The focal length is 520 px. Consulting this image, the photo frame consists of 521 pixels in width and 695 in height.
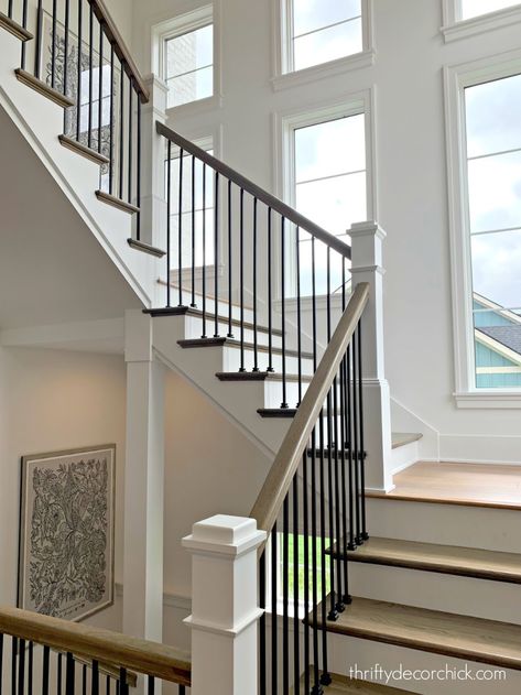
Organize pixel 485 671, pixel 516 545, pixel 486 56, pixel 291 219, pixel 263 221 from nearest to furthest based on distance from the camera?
1. pixel 485 671
2. pixel 516 545
3. pixel 291 219
4. pixel 486 56
5. pixel 263 221

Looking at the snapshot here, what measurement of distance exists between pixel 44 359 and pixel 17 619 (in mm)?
2640

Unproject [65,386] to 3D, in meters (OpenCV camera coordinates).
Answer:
(-1.49, 0.30, 3.98)

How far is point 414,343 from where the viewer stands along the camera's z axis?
371 centimetres

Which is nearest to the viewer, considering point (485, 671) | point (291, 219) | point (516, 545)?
point (485, 671)

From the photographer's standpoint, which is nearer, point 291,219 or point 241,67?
point 291,219

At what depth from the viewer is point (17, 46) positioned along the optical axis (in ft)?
6.75

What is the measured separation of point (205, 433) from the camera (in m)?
4.24

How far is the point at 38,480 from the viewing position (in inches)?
147

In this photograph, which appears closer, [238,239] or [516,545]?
[516,545]

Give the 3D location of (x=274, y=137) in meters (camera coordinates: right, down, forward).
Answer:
(0.12, -1.78, 4.39)

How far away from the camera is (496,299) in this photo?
3.57 m

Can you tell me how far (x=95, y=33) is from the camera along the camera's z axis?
197 inches

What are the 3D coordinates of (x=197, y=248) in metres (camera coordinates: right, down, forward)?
(-0.60, -0.94, 4.94)

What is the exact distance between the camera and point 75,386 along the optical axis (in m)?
4.06

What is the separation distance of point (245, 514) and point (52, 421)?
1622mm

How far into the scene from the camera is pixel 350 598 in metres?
2.09

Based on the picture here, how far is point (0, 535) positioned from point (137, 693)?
140cm

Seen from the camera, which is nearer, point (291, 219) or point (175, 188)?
point (291, 219)

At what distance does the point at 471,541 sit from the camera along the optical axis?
2135 mm

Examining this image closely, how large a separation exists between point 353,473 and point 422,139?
264 centimetres

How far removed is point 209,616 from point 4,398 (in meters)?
2.90

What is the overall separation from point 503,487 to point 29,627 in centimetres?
209
